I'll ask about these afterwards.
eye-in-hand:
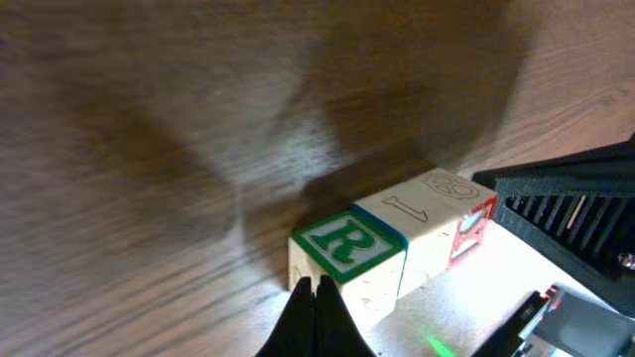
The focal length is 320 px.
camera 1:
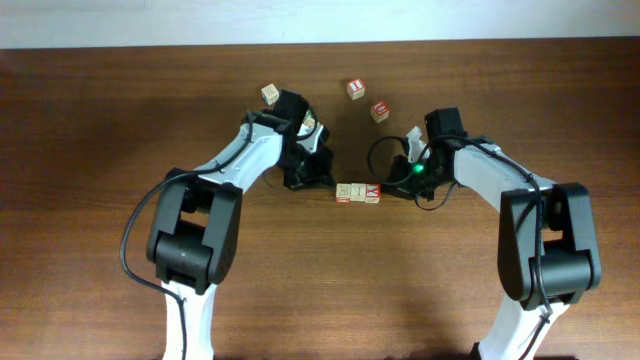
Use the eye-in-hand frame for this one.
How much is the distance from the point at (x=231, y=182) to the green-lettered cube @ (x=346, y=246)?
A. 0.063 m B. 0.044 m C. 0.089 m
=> B. 0.044 m
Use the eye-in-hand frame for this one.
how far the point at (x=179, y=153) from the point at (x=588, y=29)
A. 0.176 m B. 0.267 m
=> B. 0.267 m
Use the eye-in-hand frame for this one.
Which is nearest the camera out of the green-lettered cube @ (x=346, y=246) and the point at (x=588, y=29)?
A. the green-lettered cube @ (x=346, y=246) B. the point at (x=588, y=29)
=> A. the green-lettered cube @ (x=346, y=246)
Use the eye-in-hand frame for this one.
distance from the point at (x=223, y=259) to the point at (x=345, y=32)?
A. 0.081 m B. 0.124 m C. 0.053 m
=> A. 0.081 m
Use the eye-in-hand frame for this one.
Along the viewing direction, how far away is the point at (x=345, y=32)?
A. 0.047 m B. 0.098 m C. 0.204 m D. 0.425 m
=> B. 0.098 m
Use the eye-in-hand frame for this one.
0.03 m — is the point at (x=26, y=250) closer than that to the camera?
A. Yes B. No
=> B. No
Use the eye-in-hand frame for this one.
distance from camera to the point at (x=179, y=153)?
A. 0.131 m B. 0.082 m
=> B. 0.082 m
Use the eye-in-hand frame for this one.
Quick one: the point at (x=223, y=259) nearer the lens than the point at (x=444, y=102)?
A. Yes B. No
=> A. Yes
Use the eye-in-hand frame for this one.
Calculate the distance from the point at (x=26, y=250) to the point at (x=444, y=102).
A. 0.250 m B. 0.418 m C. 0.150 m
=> C. 0.150 m
